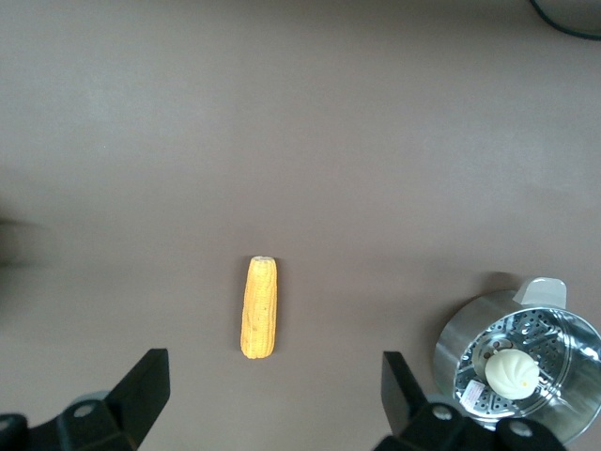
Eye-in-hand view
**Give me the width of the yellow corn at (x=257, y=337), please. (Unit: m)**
About 0.048 metres, judging by the image.

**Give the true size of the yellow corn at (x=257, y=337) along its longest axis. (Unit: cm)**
Roughly 15.3 centimetres.

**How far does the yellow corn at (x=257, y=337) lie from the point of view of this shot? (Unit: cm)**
It's roughly 53.2 centimetres from the lens.

